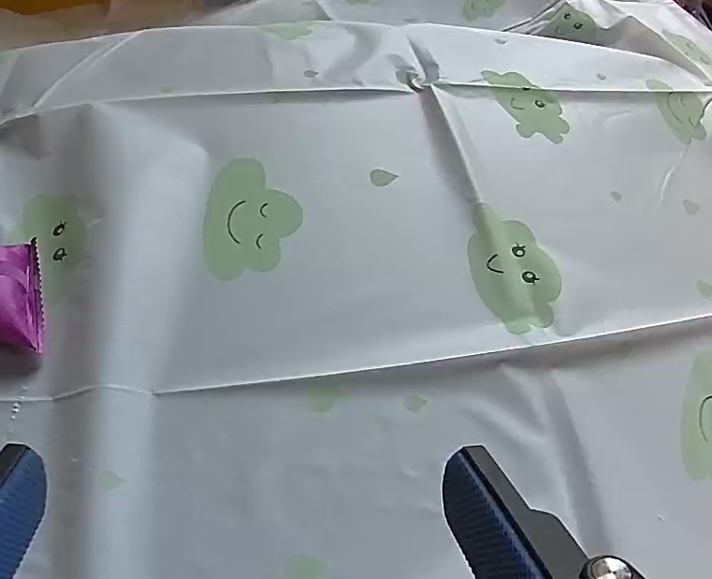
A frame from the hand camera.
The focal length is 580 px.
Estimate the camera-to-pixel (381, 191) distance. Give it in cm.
27.6 cm
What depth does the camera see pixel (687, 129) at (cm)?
33.8 cm
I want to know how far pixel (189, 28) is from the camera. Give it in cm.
34.2 cm
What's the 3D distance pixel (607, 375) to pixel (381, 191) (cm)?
13.6 cm
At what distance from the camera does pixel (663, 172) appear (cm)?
31.3 cm
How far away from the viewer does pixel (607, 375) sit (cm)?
23.5 cm
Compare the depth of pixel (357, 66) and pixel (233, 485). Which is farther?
pixel (357, 66)
